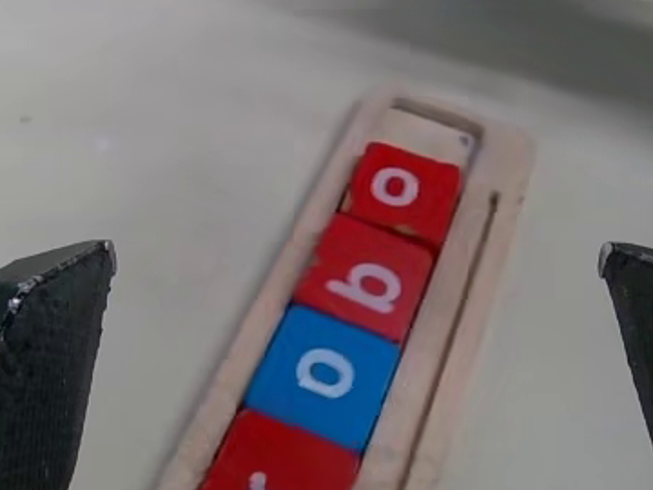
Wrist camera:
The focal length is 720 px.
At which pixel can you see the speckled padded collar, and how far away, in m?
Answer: I can't spot any speckled padded collar.
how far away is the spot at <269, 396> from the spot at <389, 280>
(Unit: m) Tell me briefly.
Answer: The real-world distance between the spot at <389, 280> and the spot at <269, 396> is approximately 0.045 m.
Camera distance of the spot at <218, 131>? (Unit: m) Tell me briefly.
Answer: Relative to the camera, the spot at <218, 131> sits at a depth of 0.222 m.
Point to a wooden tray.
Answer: <476, 271>
